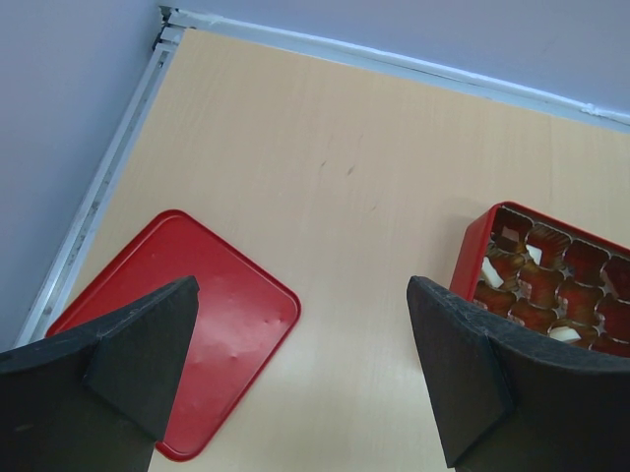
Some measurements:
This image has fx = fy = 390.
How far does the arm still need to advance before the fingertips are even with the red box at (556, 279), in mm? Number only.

140

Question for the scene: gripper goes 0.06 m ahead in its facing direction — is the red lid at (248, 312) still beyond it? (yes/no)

Yes.

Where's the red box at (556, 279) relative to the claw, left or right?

right

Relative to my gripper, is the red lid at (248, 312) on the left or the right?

left

